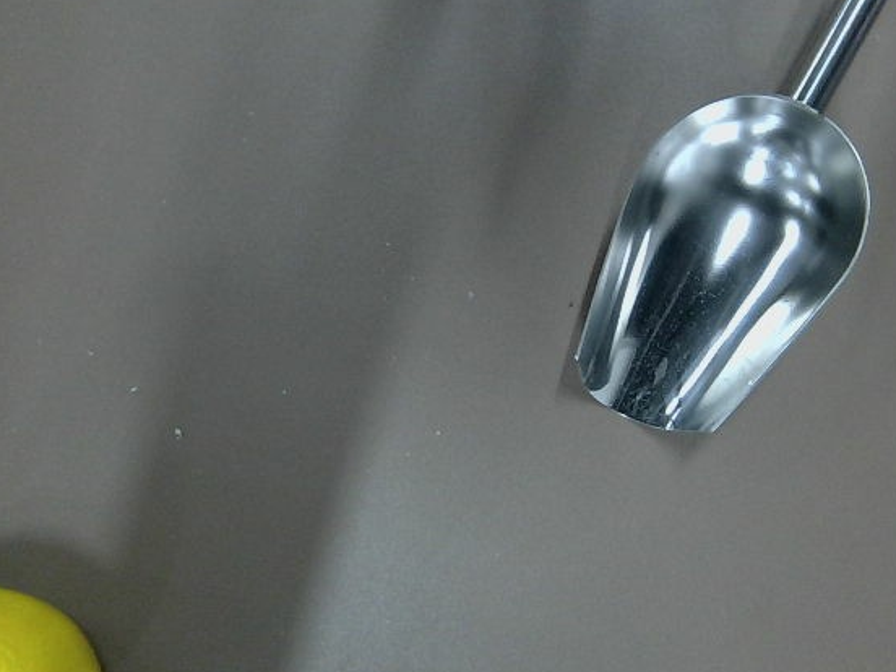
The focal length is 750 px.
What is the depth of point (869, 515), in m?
0.351
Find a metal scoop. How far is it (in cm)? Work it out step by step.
Pixel: (739, 231)
Endpoints: (677, 124), (865, 219)
Span in the image = √((865 − 677)² + (219 − 124)²) = 211 px
Real span ≈ 8.6 cm
Distance from the camera = focal length × real span / span in the image = 750 × 8.6 / 211 = 30.6 cm
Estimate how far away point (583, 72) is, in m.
0.342
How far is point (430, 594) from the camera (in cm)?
33.8
